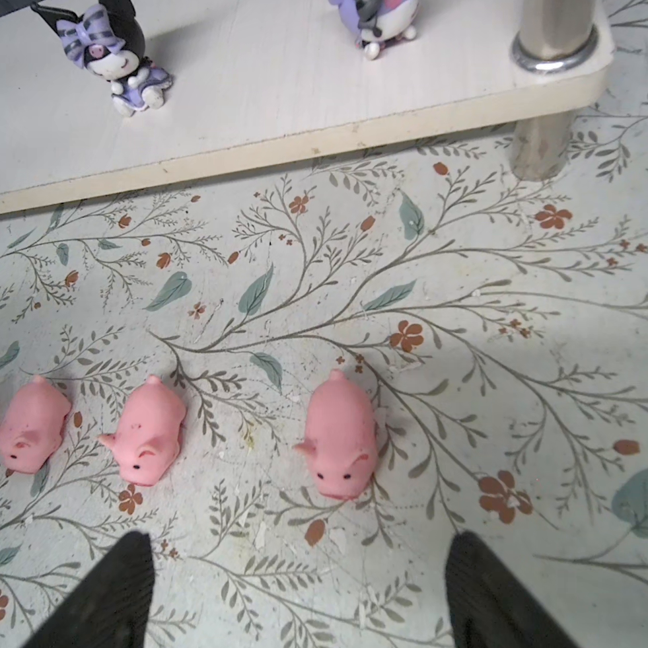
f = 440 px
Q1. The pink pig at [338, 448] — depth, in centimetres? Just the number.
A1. 18.3

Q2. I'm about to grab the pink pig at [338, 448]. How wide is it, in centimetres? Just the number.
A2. 3.1

